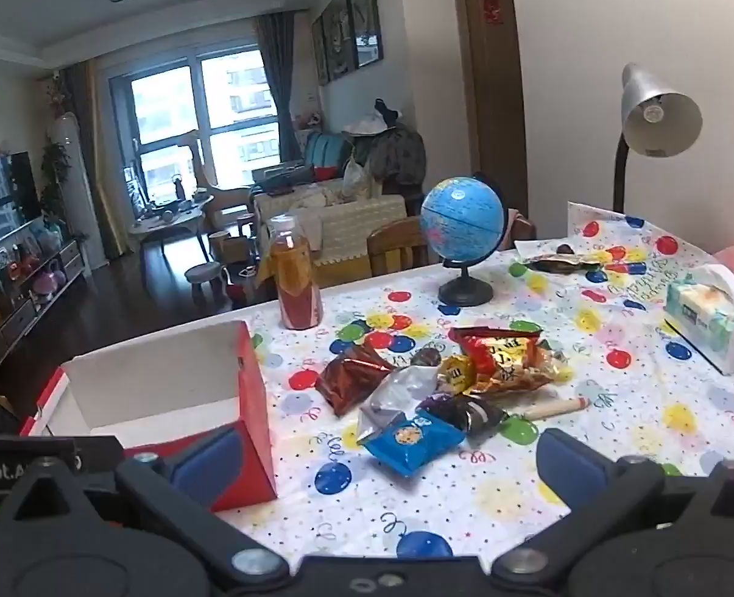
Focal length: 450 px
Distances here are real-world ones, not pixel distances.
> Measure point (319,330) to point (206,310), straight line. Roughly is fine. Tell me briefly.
Straight line: 2.5 m.
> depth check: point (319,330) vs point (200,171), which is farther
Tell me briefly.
The more distant is point (200,171).
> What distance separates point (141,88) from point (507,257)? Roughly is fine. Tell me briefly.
Straight line: 5.1 m.
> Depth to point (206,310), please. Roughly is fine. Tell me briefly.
It's roughly 3.0 m from the lens.
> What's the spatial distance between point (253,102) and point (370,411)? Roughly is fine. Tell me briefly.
Best guess: 5.1 m.
